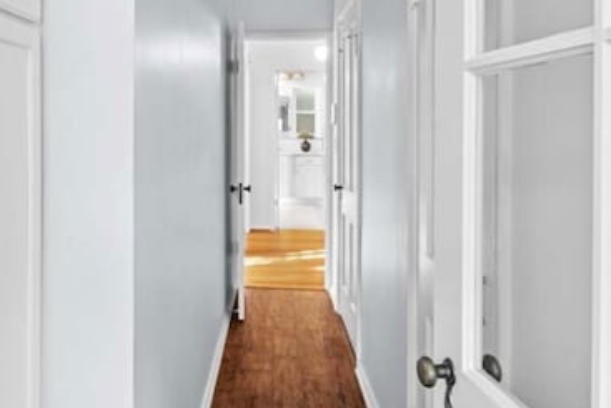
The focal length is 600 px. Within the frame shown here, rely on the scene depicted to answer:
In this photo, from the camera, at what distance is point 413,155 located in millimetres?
2083

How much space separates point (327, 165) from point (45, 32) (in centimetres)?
392

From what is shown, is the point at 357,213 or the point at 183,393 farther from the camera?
the point at 357,213

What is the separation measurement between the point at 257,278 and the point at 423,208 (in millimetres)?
3962

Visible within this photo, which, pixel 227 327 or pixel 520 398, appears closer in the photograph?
pixel 520 398

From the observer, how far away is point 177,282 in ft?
6.67

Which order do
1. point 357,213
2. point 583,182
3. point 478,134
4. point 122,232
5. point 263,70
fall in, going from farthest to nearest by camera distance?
point 263,70, point 357,213, point 122,232, point 478,134, point 583,182

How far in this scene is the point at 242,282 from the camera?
173 inches

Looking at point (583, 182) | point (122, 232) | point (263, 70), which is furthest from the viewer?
point (263, 70)

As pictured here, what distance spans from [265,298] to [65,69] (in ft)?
12.9

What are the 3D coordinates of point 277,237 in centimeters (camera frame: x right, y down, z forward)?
(-41, 46, 835)

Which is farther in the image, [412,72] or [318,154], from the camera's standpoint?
[318,154]

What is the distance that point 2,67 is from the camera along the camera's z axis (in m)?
1.08

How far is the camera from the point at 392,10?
2.43 m

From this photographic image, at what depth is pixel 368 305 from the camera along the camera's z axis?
3.08 m

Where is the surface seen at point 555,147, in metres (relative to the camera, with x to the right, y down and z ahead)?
(0.31, -0.07, 0.80)

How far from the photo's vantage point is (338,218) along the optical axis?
15.5 ft

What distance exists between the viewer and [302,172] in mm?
9658

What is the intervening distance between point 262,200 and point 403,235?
22.5 feet

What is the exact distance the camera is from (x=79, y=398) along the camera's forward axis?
1.31 m

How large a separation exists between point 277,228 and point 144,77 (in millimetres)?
7492

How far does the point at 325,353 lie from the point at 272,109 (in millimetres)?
5768

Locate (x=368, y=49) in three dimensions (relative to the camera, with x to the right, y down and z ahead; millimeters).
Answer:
(309, -777, 3034)
